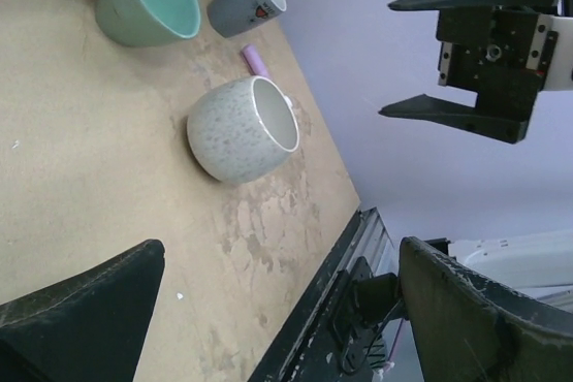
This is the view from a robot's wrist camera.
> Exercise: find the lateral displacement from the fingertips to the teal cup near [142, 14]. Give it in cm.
left 11.4
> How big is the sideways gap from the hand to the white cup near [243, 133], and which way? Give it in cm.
left 4.2
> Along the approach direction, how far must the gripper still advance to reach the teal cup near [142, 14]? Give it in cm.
22.1
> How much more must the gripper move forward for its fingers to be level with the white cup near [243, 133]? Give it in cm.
18.1
